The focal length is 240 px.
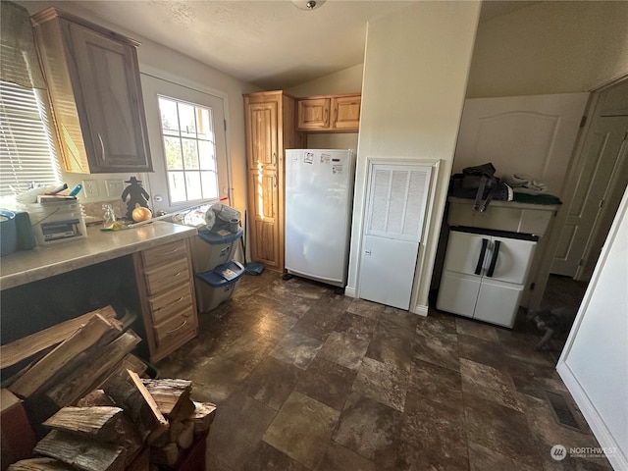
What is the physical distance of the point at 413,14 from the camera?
1.91m

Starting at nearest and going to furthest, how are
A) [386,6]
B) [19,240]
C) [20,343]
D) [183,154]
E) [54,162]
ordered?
[20,343] → [19,240] → [54,162] → [386,6] → [183,154]

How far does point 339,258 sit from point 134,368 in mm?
1897

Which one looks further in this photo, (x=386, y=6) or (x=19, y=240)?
(x=386, y=6)

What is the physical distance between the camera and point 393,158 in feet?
7.14

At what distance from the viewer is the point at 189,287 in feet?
5.99

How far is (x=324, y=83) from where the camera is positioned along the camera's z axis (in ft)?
10.1

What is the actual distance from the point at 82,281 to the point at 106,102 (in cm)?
111

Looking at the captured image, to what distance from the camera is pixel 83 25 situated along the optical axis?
53.5 inches

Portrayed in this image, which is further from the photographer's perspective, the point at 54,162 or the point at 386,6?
the point at 386,6

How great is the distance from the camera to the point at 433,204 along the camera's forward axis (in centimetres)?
214

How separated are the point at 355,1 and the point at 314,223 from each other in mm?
1846

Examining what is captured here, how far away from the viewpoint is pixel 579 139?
2.13m

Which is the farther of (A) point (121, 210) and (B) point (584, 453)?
(A) point (121, 210)

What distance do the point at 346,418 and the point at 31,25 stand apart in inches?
109

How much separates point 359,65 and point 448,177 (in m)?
1.80

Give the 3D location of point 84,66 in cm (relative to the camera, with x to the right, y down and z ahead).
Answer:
(-131, -96, 139)

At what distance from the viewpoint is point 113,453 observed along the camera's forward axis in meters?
0.71

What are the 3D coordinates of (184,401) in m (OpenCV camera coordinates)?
(-0.50, 0.65, 0.95)

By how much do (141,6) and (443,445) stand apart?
10.3ft

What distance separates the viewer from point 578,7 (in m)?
2.03

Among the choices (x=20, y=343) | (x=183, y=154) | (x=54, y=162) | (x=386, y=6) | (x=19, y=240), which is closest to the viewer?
(x=20, y=343)

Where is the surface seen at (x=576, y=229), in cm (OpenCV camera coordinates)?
(334, -8, 311)
